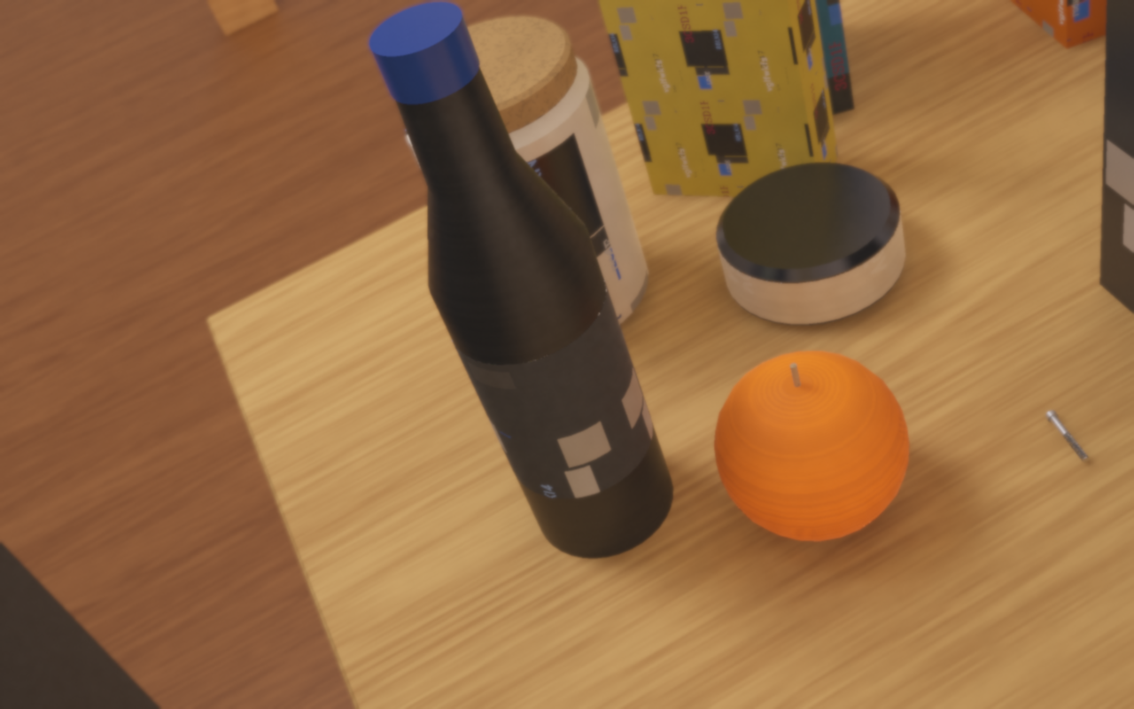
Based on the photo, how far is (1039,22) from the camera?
681 millimetres

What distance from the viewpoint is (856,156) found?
646 mm

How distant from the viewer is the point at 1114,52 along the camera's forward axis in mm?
452

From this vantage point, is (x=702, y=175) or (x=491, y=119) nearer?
(x=491, y=119)

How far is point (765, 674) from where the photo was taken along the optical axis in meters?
0.45

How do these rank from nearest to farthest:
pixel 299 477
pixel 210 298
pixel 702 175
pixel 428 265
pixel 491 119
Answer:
pixel 491 119 < pixel 428 265 < pixel 299 477 < pixel 702 175 < pixel 210 298

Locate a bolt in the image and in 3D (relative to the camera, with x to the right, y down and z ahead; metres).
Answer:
(1067,435), at (0.195, 0.032, 0.481)

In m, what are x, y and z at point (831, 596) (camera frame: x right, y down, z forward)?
(0.099, 0.091, 0.462)

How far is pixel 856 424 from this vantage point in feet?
1.44

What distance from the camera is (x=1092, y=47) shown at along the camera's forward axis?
657mm

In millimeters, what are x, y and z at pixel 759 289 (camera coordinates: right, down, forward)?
(87, -30, 558)

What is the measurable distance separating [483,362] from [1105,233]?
271mm

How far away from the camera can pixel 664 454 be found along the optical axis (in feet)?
1.76

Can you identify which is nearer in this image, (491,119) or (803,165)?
(491,119)

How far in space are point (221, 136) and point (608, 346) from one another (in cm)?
191.8

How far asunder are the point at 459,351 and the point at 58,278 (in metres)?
1.76

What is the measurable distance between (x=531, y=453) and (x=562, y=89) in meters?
0.16

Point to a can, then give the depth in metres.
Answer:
(811, 243), 0.553 metres

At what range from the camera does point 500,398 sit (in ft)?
1.46
